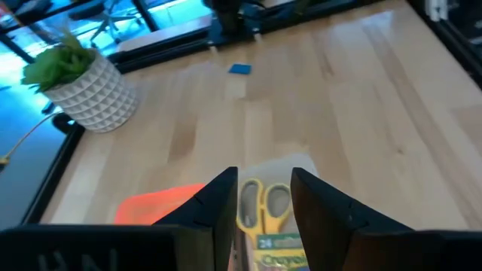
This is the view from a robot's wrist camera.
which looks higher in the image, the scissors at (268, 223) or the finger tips In the image, the finger tips appear higher than the scissors at (268, 223).
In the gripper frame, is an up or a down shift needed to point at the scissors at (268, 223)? It's down.
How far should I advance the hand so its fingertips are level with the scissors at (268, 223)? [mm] Approximately 145 millimeters.
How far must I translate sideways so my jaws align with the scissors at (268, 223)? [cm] It's 2.0 centimeters to the right.
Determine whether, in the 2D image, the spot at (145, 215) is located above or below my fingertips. In the 2D image, the spot at (145, 215) is below the fingertips.
